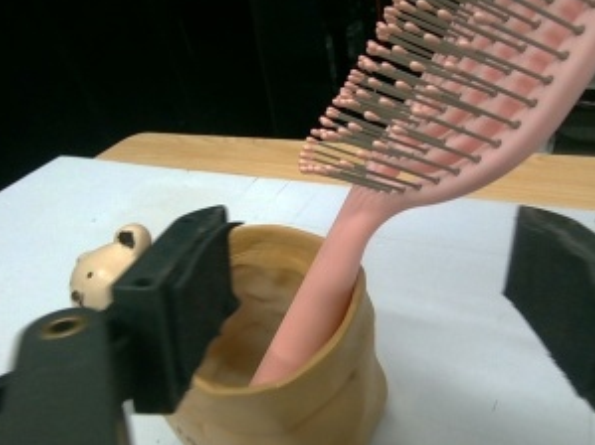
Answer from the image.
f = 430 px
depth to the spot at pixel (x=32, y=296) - 12 inches
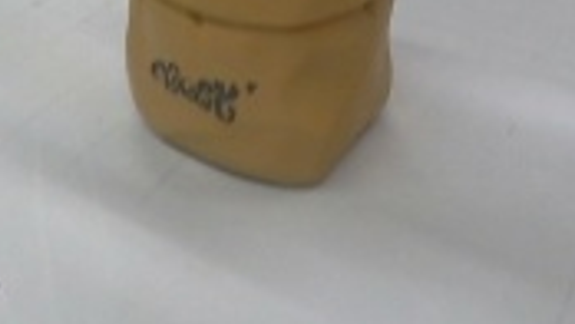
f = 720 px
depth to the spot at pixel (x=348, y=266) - 8 inches
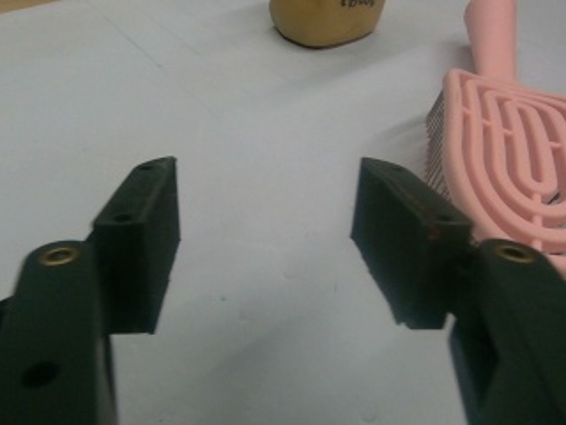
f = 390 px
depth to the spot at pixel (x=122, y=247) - 3 inches
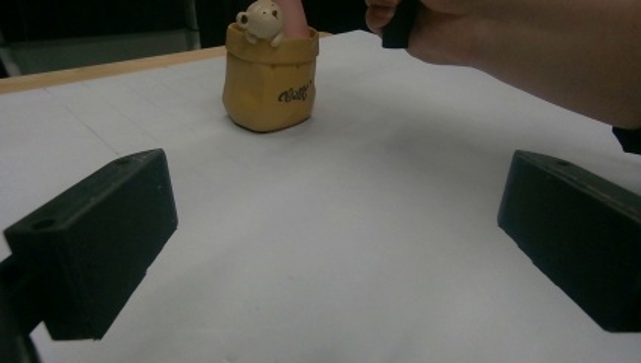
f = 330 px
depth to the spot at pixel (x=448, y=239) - 8 inches
